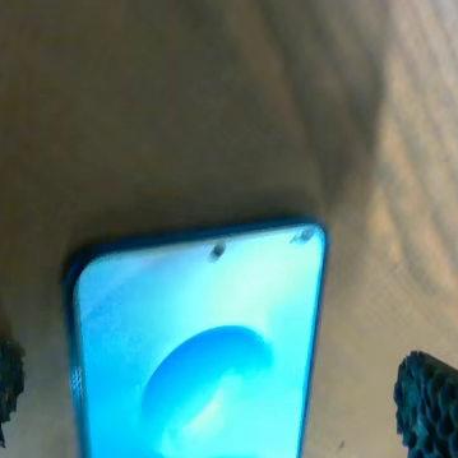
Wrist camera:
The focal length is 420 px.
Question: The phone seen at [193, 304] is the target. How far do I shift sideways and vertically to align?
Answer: Left: 0.1 in, up: 0.4 in.

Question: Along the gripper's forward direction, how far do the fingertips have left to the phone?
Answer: 0.6 in.

